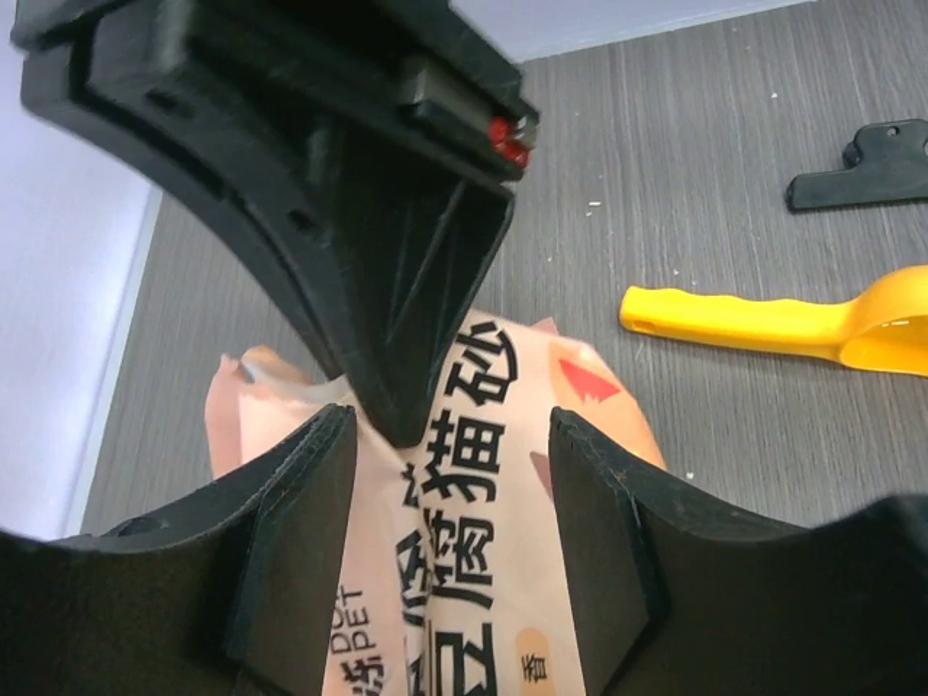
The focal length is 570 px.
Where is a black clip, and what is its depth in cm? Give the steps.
Position in the image: (888, 152)
Endpoints: (854, 136), (860, 204)
Size in the image = √((860 - 854)² + (204 - 136)²) = 68 px
True size ≈ 3.9 cm
Distance = focal length × true size / size in the image = 570 × 3.9 / 68 = 32.7 cm
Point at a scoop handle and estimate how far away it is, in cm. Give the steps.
Position in the image: (793, 326)
Endpoints: (730, 347), (734, 297)
Size in the image = √((734 - 730)² + (347 - 297)²) = 50 px
True size ≈ 2.7 cm
Distance = focal length × true size / size in the image = 570 × 2.7 / 50 = 30.8 cm
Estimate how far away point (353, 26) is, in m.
0.10
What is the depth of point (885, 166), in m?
0.32
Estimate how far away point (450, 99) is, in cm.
12.4
